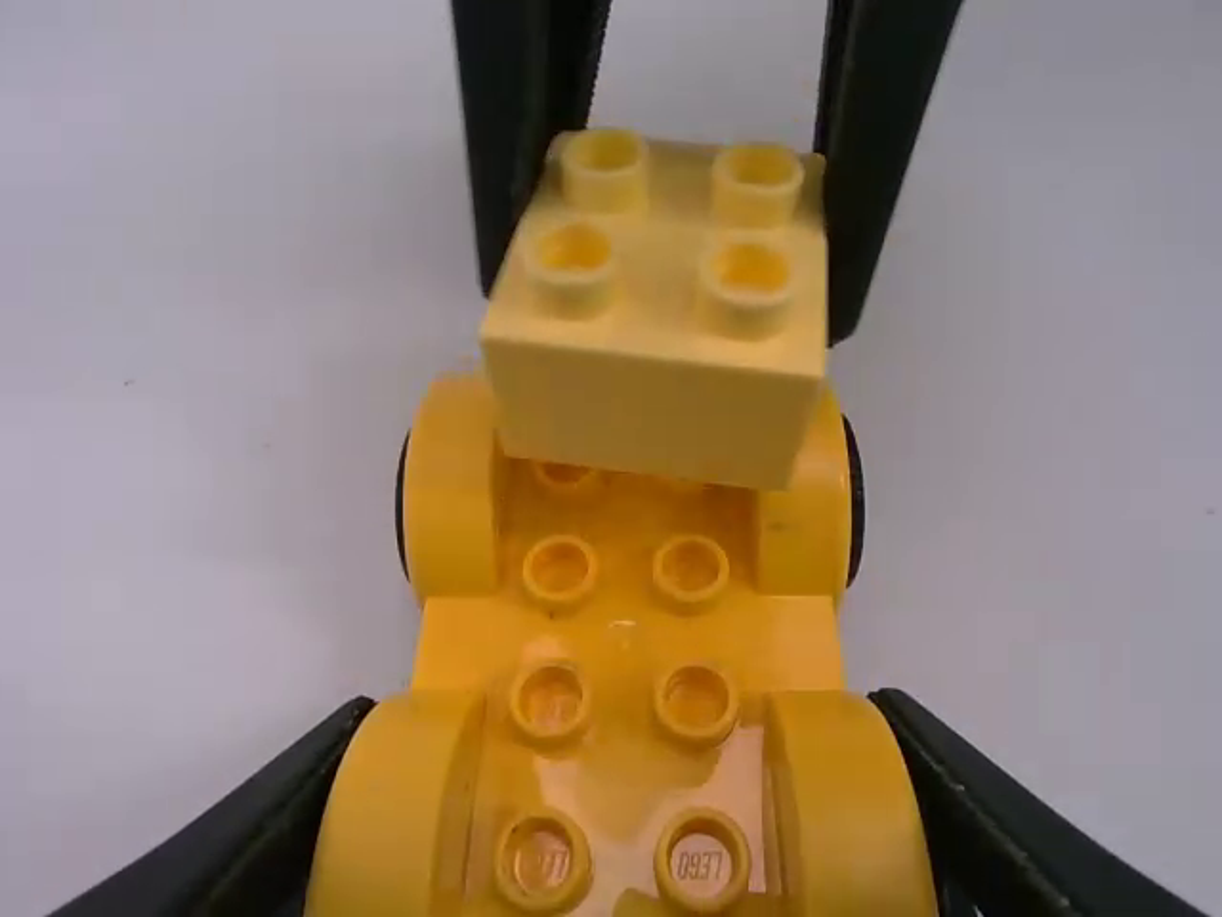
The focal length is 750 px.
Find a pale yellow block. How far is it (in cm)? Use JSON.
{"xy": [653, 392], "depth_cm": 7.3}
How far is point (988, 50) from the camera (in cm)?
21.2
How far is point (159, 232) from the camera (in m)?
0.174
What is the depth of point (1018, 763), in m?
0.100
